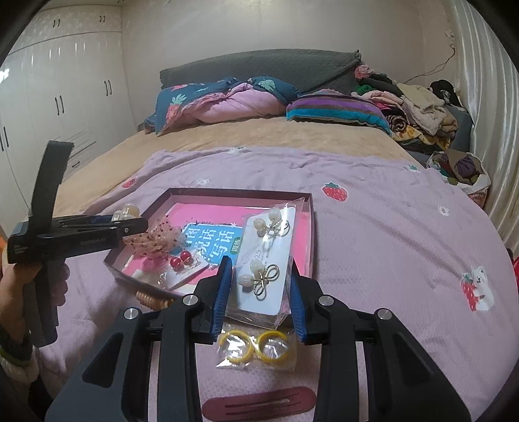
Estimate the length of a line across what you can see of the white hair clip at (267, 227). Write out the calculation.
Physical size ~ 1.8 cm
Endpoints: (257, 234), (282, 219)
Size in pixels = sqrt((282 - 257)**2 + (234 - 219)**2) = 29 px
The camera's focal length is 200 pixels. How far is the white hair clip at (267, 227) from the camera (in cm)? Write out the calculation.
Depth = focal length * physical size / size in pixels = 200 * 1.8 / 29 = 12.4 cm
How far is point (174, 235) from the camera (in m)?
0.295
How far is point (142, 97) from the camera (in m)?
2.030
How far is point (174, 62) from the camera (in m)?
1.715
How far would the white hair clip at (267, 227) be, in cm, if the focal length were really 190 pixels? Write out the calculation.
Depth = focal length * physical size / size in pixels = 190 * 1.8 / 29 = 11.8 cm
